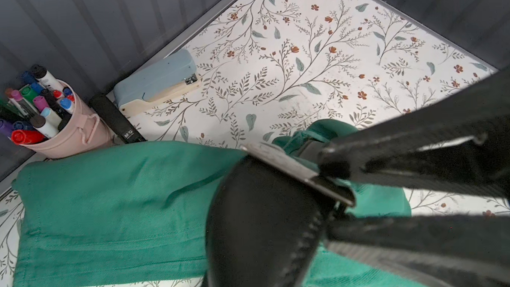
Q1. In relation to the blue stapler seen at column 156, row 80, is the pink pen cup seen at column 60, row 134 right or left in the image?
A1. left

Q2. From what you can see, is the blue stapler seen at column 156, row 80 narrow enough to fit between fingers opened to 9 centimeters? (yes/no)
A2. yes

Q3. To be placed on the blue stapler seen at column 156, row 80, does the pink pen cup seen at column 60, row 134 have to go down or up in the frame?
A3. up

